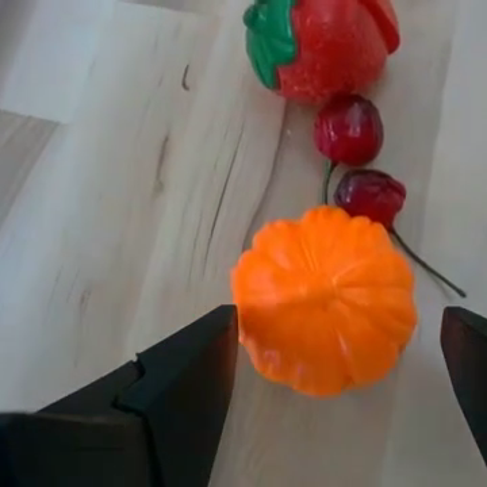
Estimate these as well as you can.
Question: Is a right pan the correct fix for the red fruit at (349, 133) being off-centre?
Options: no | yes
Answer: yes

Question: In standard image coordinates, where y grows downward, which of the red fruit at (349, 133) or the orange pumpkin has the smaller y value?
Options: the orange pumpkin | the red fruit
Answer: the red fruit

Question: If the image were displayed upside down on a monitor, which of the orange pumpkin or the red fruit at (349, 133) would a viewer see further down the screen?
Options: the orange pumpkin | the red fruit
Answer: the red fruit

